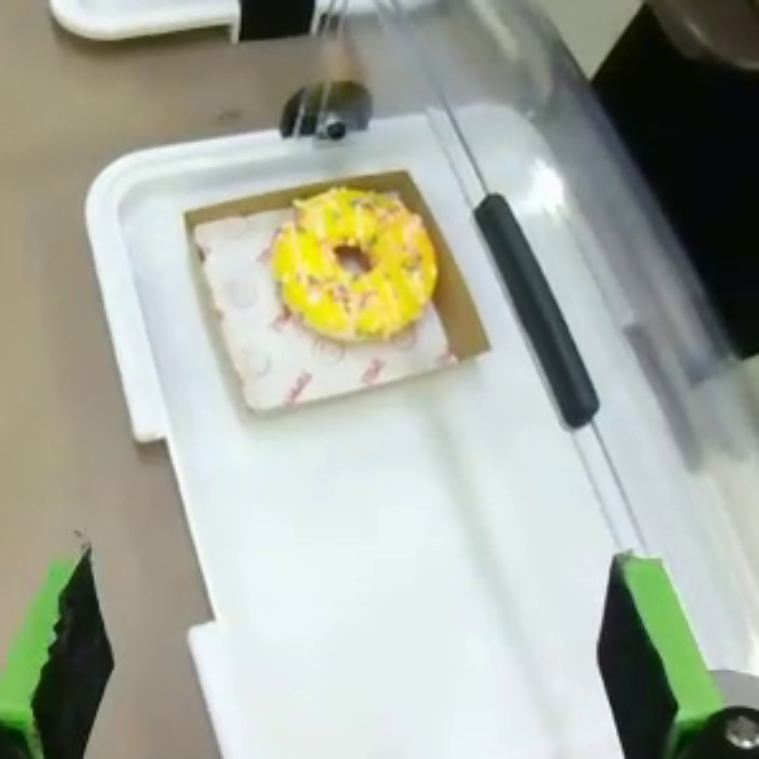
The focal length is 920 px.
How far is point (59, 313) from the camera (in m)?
0.51
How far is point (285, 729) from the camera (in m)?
0.42
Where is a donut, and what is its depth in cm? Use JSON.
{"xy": [351, 260], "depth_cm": 53.3}
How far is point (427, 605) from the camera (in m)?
0.46
